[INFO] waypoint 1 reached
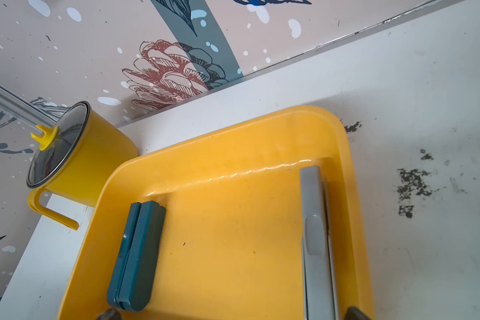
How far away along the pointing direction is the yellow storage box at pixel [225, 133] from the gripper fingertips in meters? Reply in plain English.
Counting only the direction the gripper points, the yellow storage box at pixel [225, 133] is ahead of the jaw tips by 0.205 metres.
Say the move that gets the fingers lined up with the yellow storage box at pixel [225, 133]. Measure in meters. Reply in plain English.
In its own frame, the gripper should go toward the yellow storage box at pixel [225, 133] by 0.010 metres to the left and 0.027 metres up.
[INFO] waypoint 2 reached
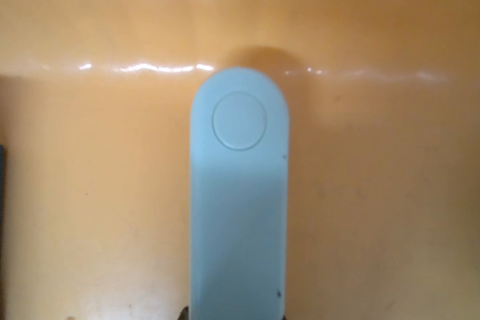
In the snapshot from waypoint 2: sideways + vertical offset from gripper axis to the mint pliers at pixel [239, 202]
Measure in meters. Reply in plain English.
Centering the claw on the mint pliers at pixel [239, 202] means moving it 0.002 metres to the right and 0.055 metres up.
